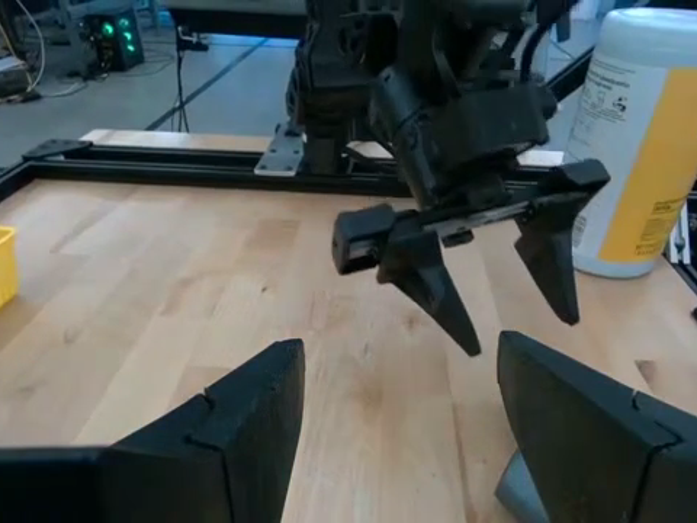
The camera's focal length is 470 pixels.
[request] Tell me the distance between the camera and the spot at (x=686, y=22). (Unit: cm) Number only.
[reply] 32.5
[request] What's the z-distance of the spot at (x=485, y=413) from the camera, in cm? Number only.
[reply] 30.5
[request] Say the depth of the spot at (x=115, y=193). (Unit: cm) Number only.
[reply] 55.4
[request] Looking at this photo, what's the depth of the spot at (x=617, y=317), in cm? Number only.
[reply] 38.7
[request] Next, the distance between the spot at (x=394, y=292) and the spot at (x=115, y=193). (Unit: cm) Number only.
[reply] 36.1
